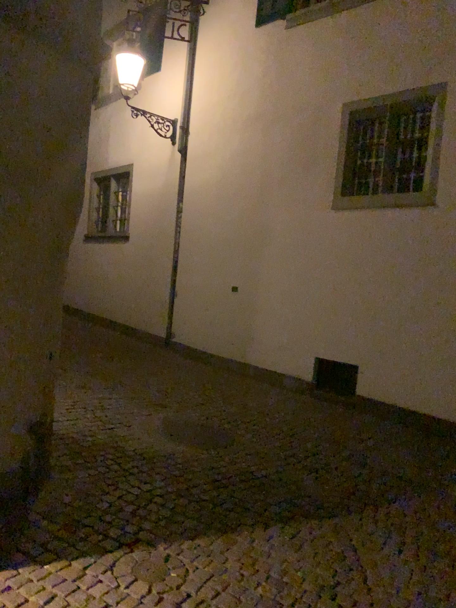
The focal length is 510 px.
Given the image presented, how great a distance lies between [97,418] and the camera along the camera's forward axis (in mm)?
4660

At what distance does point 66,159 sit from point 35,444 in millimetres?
1831

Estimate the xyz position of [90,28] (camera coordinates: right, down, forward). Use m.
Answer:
(-0.90, -1.77, 3.32)

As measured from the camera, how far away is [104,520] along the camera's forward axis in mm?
2998

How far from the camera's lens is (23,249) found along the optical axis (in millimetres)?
3043

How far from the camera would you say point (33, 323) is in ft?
10.3

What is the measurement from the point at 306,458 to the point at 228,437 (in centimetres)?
77

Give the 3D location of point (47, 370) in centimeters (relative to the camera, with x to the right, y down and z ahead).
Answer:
(-116, 47, 325)

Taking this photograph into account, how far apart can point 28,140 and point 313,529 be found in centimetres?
296

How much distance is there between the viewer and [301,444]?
477 cm

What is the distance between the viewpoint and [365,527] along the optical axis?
131 inches

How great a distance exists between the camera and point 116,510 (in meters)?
3.12

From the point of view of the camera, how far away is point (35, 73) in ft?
9.71

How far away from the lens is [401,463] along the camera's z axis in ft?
14.6

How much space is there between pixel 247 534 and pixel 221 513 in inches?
10.9

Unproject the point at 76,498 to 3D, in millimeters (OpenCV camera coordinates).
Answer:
(-957, 1275, 3197)

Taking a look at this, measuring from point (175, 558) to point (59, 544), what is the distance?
24.8 inches
